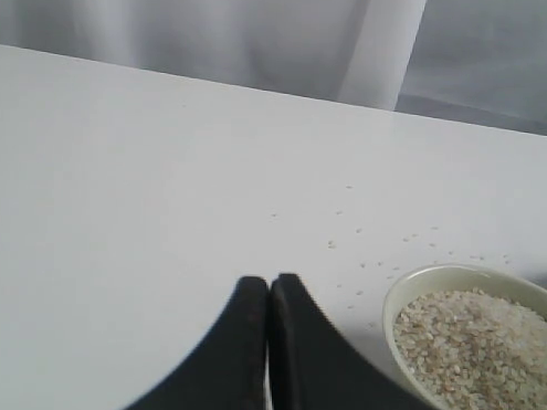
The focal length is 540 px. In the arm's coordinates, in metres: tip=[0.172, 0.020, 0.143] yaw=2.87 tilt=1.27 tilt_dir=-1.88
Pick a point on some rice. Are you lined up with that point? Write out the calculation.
Rice: pixel (488, 358)
Going straight down, the gripper lands: below the picture
Gap right in the picture ≈ 0.139 m
Gap up in the picture ≈ 0.106 m
Picture right, in the arm's axes = (cos(yaw), sin(yaw)) = (cos(2.87), sin(2.87)) = (-0.963, 0.268)
Picture up, in the arm's axes = (-sin(yaw), cos(yaw)) = (-0.268, -0.963)
Move = gap right × picture right + gap up × picture up = 0.139 × (-0.963, 0.268) + 0.106 × (-0.268, -0.963) = (-0.162, -0.065) m
New position = tip + move = (0.172, 0.020) + (-0.162, -0.065) = (0.010, -0.045) m
Distance to move = √((-0.162)² + (-0.065)²) = 0.175 m
Lined up (within 0.02 m)? 0.175 ≥ 0.02, so no
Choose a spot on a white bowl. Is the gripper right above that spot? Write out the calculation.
White bowl: pixel (427, 281)
Going straight down, the gripper lands: below the picture
Gap right in the picture ≈ 0.117 m
Gap up in the picture ≈ 0.158 m
Picture right, in the arm's axes = (cos(yaw), sin(yaw)) = (cos(2.87), sin(2.87)) = (-0.963, 0.268)
Picture up, in the arm's axes = (-sin(yaw), cos(yaw)) = (-0.268, -0.963)
Move = gap right × picture right + gap up × picture up = 0.117 × (-0.963, 0.268) + 0.158 × (-0.268, -0.963) = (-0.155, -0.121) m
New position = tip + move = (0.172, 0.020) + (-0.155, -0.121) = (0.017, -0.101) m
Distance to move = √((-0.155)² + (-0.121)²) = 0.197 m
Lined up (within 0.02 m)? 0.197 ≥ 0.02, so no
